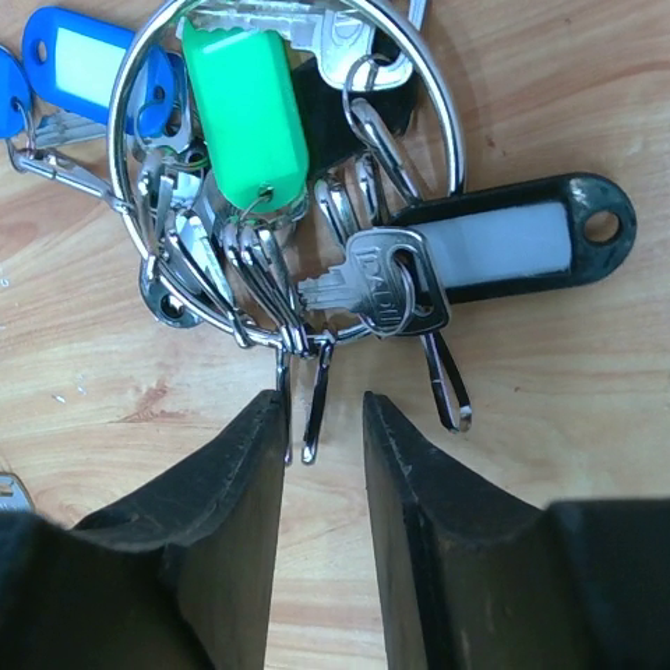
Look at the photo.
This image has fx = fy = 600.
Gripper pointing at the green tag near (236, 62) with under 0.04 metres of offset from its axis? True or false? False.
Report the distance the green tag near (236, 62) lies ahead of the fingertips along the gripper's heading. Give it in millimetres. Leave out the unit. 39
